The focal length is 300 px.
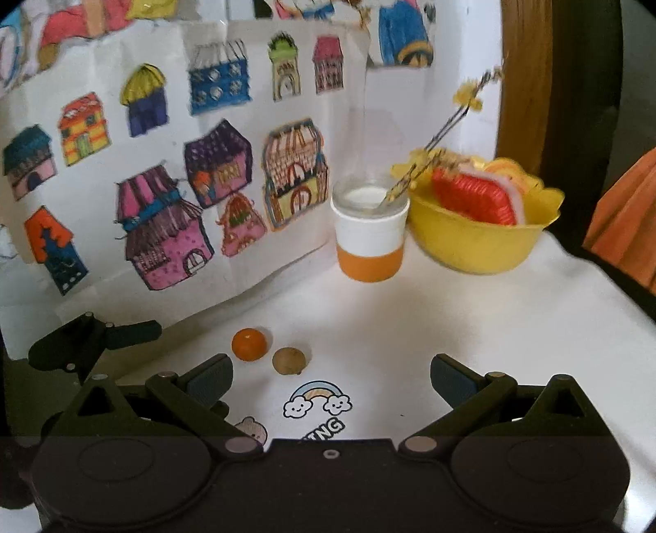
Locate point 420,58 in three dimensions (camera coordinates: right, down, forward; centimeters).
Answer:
(11.5, -28.7, 30.3)

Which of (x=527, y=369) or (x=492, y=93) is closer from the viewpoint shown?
(x=527, y=369)

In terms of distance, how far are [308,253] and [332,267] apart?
3.8 cm

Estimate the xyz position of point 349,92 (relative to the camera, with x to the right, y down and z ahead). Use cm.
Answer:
(1.9, -20.0, 27.8)

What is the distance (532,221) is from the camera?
322 millimetres

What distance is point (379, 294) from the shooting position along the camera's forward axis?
34.2 centimetres

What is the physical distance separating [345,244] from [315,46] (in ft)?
0.695

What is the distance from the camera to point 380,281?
1.164ft

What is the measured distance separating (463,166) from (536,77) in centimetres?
19.2

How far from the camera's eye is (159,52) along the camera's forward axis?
14.9 centimetres

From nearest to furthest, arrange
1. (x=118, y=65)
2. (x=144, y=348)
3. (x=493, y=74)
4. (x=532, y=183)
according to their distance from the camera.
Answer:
1. (x=118, y=65)
2. (x=493, y=74)
3. (x=144, y=348)
4. (x=532, y=183)

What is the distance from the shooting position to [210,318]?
311 millimetres

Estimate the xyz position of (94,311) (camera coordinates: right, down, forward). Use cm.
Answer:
(-21.6, 2.6, 21.9)

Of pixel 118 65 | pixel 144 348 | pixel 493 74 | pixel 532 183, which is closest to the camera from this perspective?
pixel 118 65

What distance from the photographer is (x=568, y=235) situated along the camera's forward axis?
532 mm

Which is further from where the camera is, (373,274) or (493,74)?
(373,274)

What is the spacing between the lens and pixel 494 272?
340mm

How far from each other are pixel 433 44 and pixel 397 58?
0.079 metres

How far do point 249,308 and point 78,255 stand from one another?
0.638 ft

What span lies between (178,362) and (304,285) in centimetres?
16.9

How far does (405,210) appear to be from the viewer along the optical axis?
298 mm

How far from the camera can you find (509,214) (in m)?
0.275

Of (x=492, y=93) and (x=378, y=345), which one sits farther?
(x=492, y=93)
